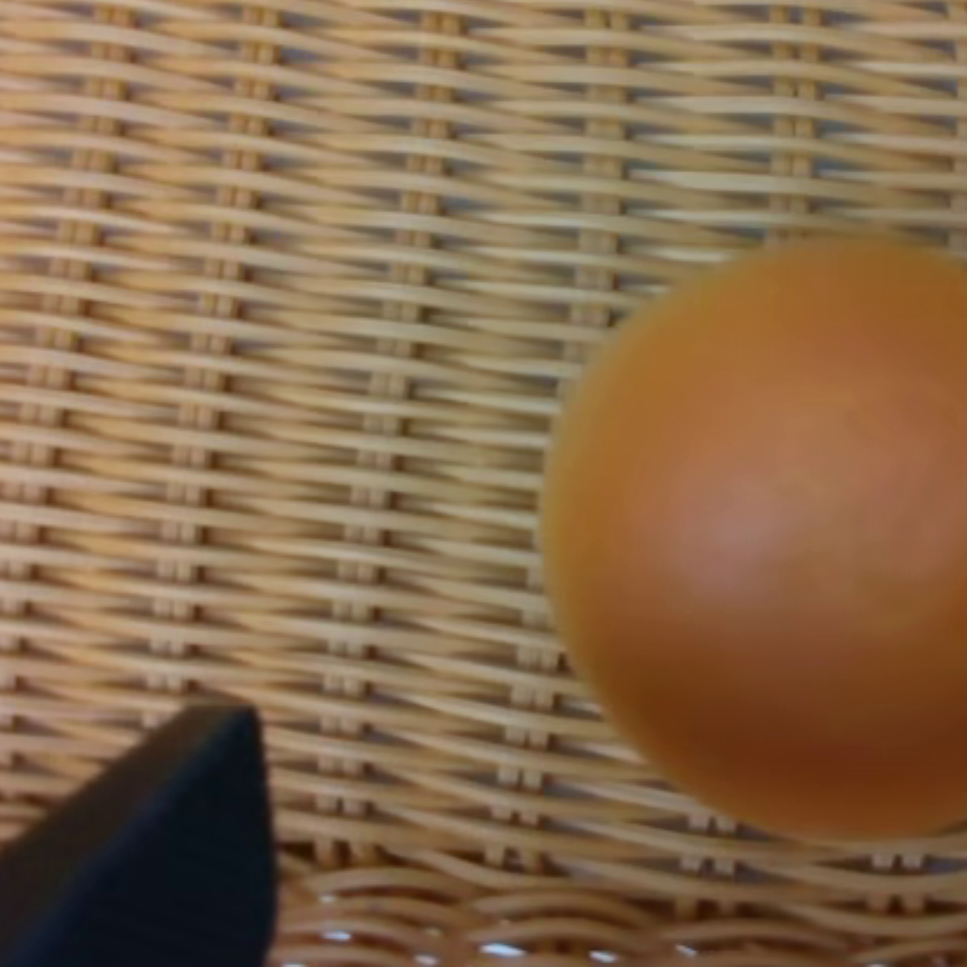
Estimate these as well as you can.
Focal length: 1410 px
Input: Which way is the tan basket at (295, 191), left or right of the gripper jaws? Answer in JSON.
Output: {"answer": "left"}
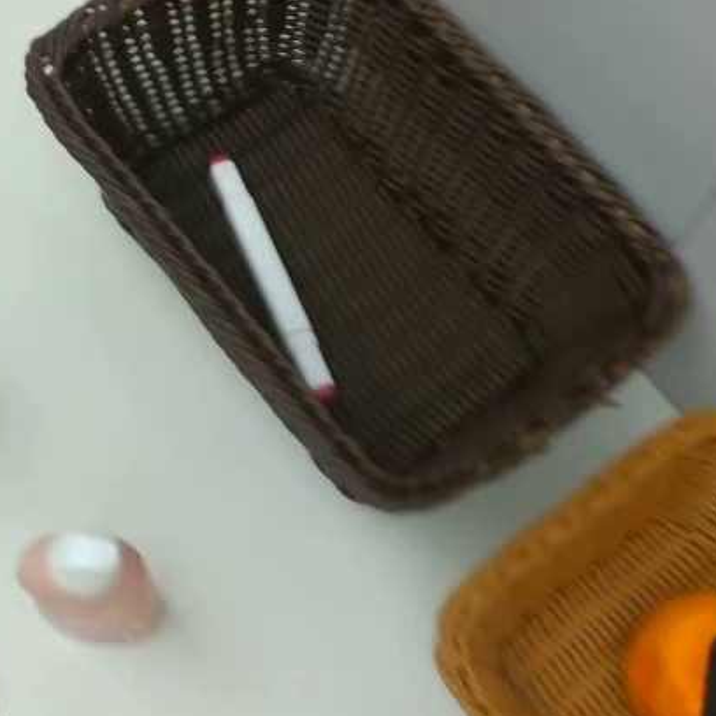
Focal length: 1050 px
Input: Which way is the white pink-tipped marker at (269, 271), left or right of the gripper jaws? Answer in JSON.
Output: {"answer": "left"}
